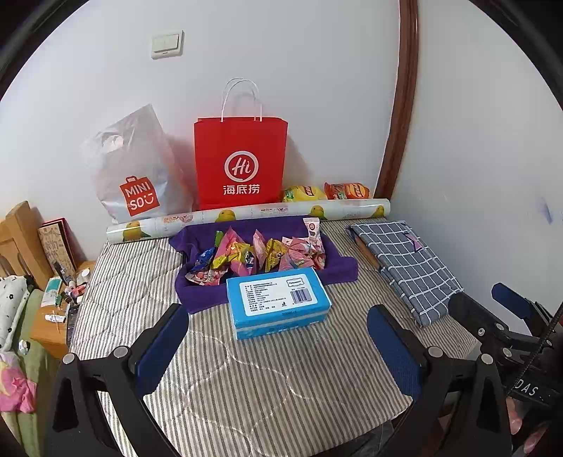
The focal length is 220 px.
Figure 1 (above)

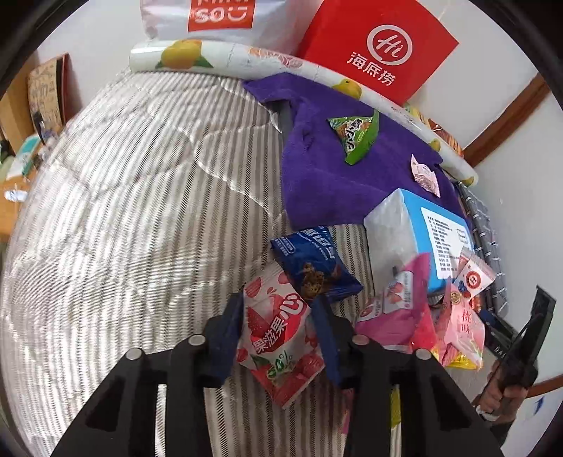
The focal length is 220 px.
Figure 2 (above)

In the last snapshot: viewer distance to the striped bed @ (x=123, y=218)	12.6 centimetres
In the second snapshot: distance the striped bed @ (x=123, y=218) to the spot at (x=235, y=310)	10.5 centimetres
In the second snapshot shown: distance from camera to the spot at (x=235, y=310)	10.4 centimetres
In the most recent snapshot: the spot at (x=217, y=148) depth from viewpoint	18.0 centimetres
